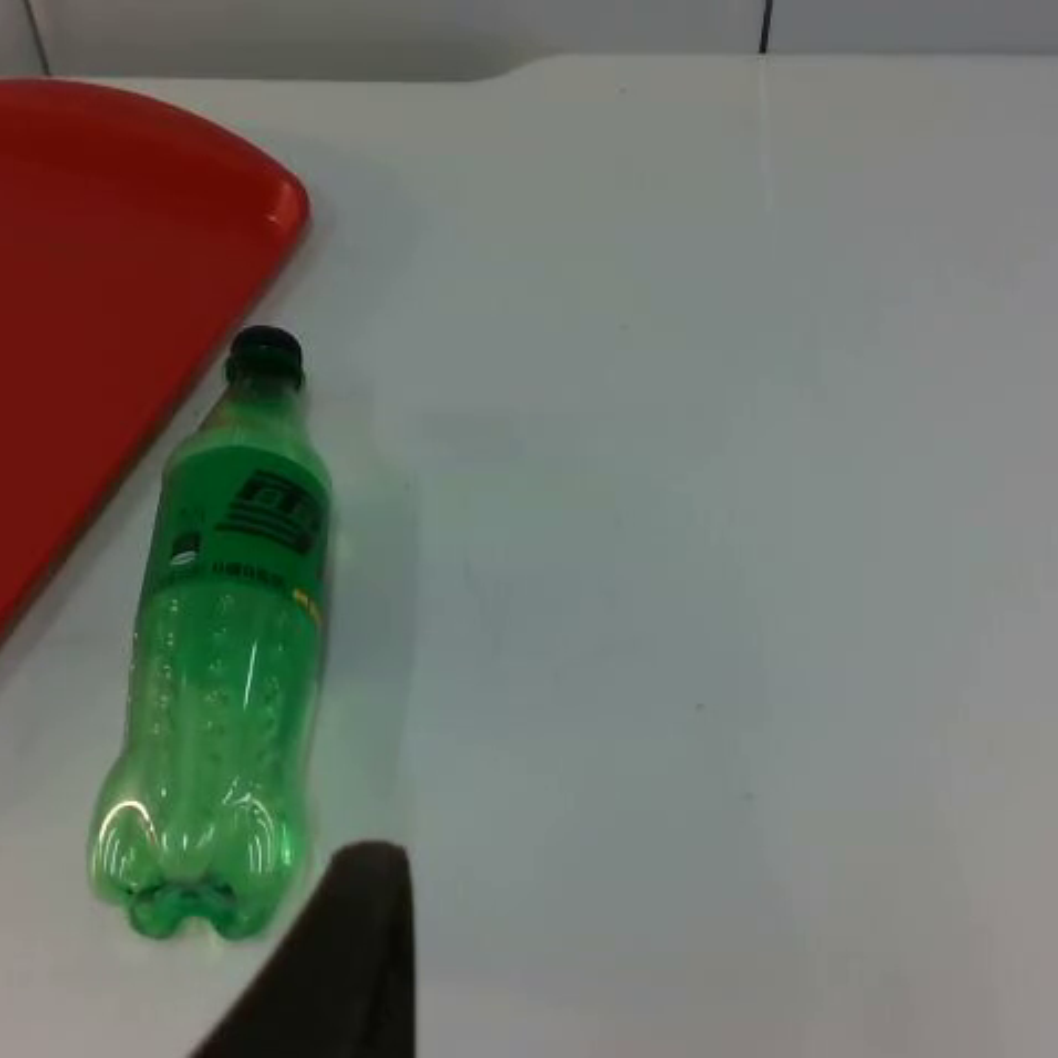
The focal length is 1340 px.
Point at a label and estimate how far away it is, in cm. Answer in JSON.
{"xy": [240, 510], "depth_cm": 45.0}
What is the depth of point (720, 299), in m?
0.599
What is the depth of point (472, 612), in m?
0.493
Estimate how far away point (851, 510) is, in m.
0.517
